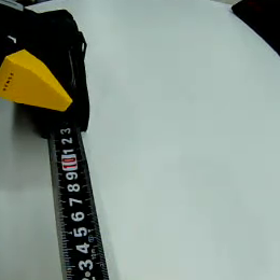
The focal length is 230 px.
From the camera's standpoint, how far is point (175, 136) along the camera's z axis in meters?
0.186

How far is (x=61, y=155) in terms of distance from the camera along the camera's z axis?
14.2 cm

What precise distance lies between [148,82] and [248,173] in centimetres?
12.5

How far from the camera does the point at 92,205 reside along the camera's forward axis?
0.398 ft

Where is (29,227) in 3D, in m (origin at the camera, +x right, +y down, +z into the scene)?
(-0.072, 0.057, 0.129)

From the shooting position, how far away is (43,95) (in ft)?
0.428

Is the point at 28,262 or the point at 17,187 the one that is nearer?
the point at 28,262

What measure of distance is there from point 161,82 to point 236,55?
14.5 centimetres

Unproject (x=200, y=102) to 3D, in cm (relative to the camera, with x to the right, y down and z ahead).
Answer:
(5.9, -3.7, 21.4)

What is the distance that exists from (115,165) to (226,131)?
0.343 feet

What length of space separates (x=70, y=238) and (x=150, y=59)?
20.8 centimetres

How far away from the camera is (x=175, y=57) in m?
0.258

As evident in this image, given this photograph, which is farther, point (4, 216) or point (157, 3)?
point (157, 3)

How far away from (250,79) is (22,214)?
280 mm

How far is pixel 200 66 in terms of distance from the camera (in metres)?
0.252

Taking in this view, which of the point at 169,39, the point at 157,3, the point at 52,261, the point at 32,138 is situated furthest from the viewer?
the point at 157,3

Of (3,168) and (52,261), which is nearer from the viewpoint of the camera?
(52,261)

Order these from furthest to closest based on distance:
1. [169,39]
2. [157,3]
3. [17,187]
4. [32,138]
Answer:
[157,3], [169,39], [32,138], [17,187]

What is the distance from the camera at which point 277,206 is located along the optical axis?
15.9 cm

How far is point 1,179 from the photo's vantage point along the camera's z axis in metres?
0.148

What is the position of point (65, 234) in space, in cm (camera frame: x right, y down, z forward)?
(-4.0, 5.0, 11.0)

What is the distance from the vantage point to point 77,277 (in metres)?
0.095
